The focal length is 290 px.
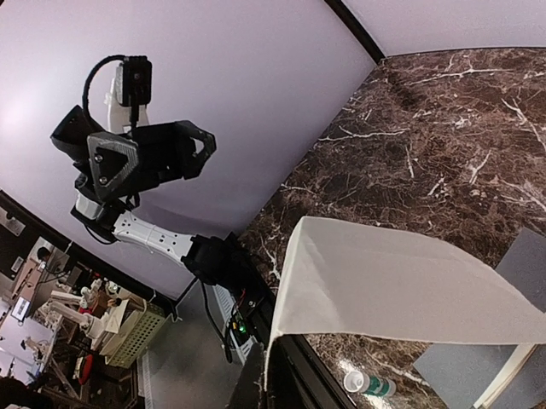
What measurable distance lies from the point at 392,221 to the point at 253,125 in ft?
1.497

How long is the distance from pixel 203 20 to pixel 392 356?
31.23 inches

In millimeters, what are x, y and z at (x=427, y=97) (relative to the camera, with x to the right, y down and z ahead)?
(348, -230, 531)

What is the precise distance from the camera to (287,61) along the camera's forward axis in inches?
28.91

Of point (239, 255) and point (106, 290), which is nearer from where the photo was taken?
point (239, 255)

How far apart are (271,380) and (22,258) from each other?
0.939 m

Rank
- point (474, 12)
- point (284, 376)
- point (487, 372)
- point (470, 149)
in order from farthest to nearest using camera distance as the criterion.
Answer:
point (474, 12)
point (470, 149)
point (487, 372)
point (284, 376)

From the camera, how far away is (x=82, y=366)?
84.41 inches

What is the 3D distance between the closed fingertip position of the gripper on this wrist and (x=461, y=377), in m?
0.285

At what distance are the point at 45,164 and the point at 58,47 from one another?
29.5cm

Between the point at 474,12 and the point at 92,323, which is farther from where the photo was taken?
the point at 92,323

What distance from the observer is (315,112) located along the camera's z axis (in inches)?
31.56

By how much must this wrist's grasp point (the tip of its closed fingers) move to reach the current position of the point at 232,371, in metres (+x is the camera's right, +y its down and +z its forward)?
(-0.062, 0.263, 0.398)

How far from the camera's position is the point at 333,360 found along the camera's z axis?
1.205ft

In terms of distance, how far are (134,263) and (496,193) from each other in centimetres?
83.1

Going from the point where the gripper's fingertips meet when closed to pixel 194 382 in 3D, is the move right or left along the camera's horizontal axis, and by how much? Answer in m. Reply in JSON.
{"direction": "left", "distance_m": 0.153}

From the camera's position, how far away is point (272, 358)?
0.080 m

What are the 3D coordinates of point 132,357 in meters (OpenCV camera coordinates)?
(-0.431, 0.496, 0.797)

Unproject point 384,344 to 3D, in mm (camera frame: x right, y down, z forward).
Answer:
(155, 181, 329)

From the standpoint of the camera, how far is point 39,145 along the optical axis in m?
0.572

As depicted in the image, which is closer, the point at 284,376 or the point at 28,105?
the point at 284,376

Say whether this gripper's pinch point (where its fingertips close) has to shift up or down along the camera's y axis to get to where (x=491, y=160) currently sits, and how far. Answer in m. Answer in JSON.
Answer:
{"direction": "up", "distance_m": 0.119}

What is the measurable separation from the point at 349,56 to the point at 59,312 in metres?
1.527

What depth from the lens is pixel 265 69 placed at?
72.1 cm

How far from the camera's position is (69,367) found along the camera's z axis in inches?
100.34

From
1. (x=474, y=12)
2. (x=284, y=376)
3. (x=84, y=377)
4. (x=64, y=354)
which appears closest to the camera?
(x=284, y=376)

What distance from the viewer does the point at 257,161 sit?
0.784 m
